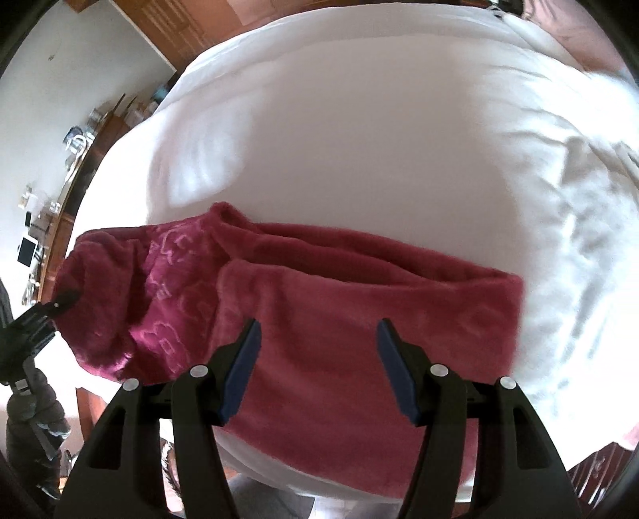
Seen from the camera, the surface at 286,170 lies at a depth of 307 millimetres.
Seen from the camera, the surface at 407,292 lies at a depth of 181 millimetres.
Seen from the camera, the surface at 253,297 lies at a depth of 216 millimetres.
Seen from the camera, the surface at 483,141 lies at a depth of 236 millimetres.
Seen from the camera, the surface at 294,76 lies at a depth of 352 millimetres.
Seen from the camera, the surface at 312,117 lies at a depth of 314 millimetres.
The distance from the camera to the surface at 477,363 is 153 millimetres.
